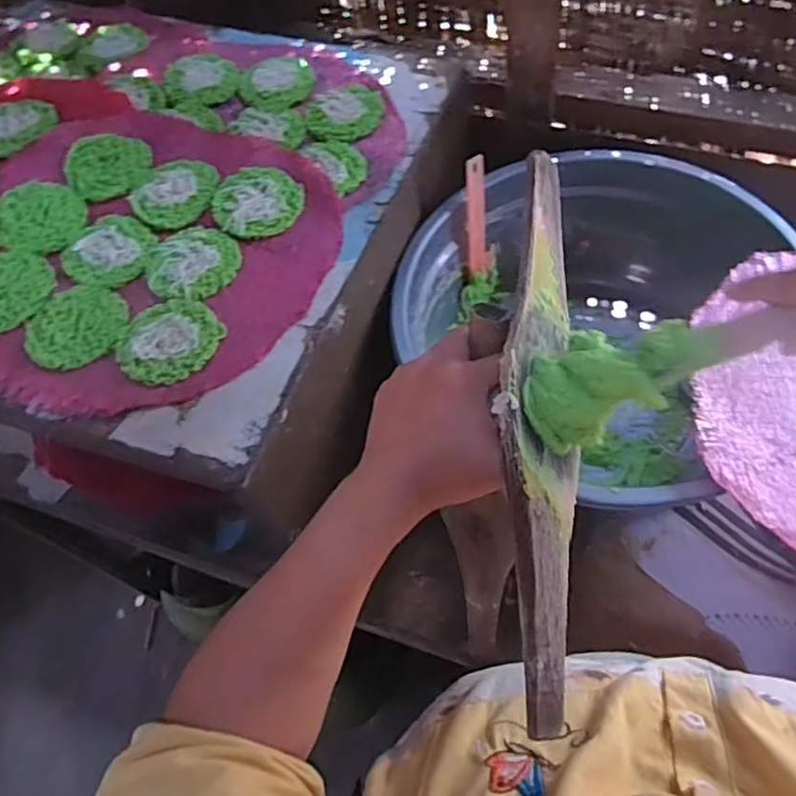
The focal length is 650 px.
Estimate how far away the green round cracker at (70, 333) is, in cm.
54.9
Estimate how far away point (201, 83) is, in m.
0.709
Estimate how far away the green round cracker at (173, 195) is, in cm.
61.5
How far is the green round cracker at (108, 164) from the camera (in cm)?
63.4
